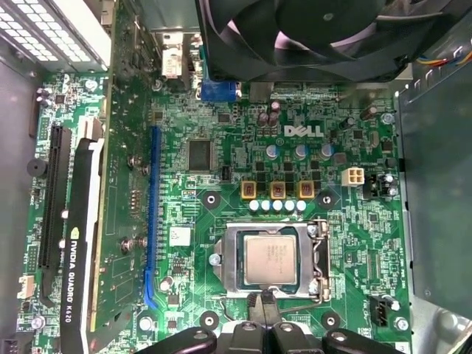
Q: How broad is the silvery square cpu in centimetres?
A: 3.2
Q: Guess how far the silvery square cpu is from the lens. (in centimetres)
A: 17.8
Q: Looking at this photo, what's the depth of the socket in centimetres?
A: 18.3
